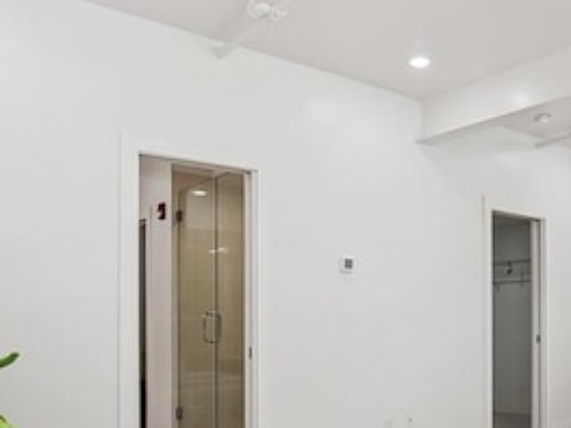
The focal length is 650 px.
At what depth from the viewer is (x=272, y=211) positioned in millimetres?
4315

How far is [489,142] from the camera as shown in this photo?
554cm

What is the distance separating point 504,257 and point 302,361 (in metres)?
3.93

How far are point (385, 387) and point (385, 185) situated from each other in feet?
4.93

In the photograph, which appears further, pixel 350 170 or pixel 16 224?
pixel 350 170

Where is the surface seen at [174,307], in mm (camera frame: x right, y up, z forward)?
(-924, -829, 5729)

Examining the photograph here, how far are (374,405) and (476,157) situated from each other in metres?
2.29

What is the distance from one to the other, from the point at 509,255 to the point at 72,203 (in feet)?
17.0

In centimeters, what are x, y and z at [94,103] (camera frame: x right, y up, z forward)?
(-100, 57, 383)

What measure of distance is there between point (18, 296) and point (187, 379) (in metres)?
2.33

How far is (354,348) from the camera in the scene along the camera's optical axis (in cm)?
450

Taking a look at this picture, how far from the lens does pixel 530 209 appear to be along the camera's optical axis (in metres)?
5.70

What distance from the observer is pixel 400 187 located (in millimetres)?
4936

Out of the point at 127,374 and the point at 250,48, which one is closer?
the point at 127,374

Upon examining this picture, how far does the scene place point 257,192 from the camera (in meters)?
4.28

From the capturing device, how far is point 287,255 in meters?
4.32

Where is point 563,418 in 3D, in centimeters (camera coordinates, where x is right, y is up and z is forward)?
(264, -193, 564)

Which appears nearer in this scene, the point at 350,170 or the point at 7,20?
the point at 7,20

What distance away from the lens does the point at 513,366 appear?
708cm

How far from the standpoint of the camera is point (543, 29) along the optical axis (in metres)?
3.80

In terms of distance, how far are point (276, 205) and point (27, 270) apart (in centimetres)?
154
